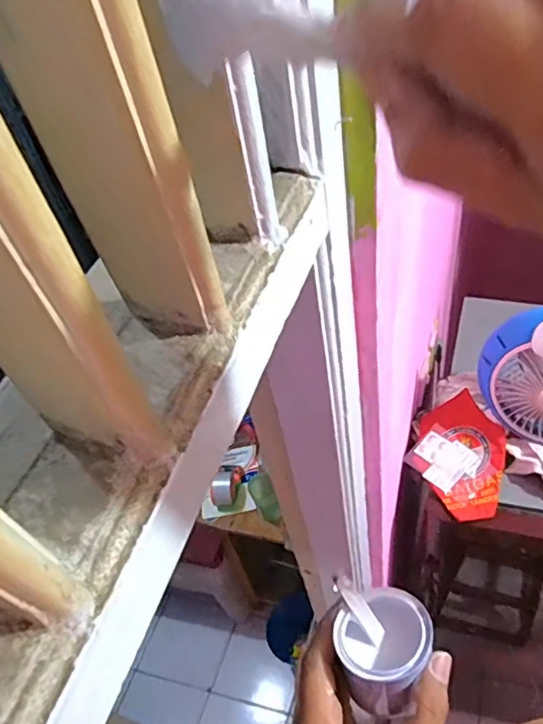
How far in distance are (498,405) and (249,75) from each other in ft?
2.465

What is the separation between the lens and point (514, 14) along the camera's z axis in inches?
4.97

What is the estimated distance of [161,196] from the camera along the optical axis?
0.223 meters

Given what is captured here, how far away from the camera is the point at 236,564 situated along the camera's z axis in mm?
1940

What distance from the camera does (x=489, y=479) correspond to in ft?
2.862

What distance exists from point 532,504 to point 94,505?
805 mm

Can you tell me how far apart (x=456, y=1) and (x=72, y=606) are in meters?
0.197

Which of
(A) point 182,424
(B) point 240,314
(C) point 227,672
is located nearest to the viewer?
(A) point 182,424

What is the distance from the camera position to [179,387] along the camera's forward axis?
25.4 centimetres

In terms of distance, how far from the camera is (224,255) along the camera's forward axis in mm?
310

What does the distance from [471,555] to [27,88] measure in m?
2.295

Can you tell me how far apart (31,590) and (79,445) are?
73 millimetres

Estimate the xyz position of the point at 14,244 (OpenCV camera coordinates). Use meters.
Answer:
(-0.064, -0.028, 0.162)

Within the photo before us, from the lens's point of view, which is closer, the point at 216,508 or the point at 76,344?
the point at 76,344

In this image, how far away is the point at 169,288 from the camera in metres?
0.259

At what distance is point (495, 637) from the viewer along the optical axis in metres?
1.945

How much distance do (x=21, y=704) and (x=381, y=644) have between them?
0.213m

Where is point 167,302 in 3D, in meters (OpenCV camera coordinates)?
(-0.044, -0.024, 0.267)

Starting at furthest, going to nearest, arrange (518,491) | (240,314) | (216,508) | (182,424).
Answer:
(216,508) > (518,491) > (240,314) > (182,424)

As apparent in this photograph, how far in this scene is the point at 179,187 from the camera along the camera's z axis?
0.225 meters

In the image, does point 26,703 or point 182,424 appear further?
point 182,424

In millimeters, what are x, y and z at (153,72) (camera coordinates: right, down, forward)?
(-35, -89, 202)

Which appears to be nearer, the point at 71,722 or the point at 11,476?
the point at 71,722
